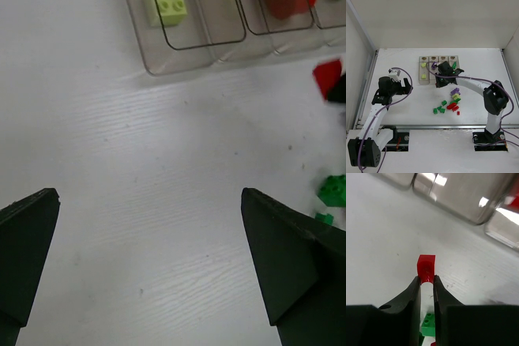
Input: Hey, is the hand aimed at the containers at pixel (181, 66) to within about 0.03 meters? True or false?
Output: False.
Input: On which side, left or right, of the fingers is the yellow-green lego at pixel (169, 2)? Reply in plain English.
Output: Going by the photo, right.
Input: Along the gripper's pointing direction, how far is the fingertip plane from the yellow-green lego at pixel (169, 2) (m)? Round it. Reply in plain English.
Output: Around 0.22 meters to go.
Input: What is the projected distance from the fingertips to the containers at pixel (181, 66) along the approach direction (m)? Round it. Reply in plain English.
Output: About 0.18 meters.
